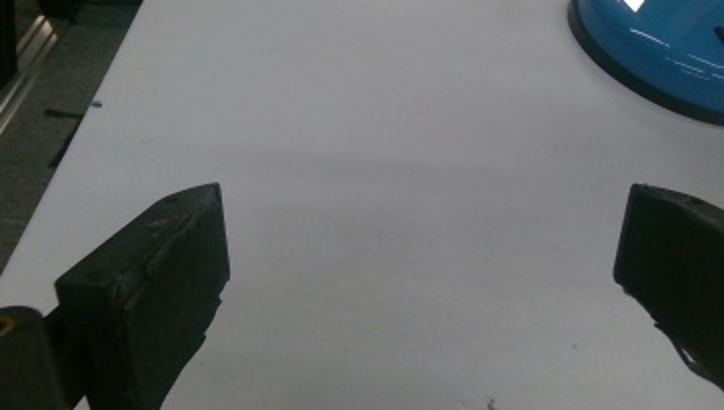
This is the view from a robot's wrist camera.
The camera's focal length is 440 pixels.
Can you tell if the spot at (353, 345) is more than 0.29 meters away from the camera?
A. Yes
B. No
B

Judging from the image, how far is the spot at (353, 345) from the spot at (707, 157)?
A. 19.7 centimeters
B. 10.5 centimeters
A

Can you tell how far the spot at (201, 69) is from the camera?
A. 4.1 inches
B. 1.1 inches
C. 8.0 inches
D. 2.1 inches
C

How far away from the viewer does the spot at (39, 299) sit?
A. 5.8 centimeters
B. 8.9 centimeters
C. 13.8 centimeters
C

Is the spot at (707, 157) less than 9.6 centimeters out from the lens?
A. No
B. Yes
A

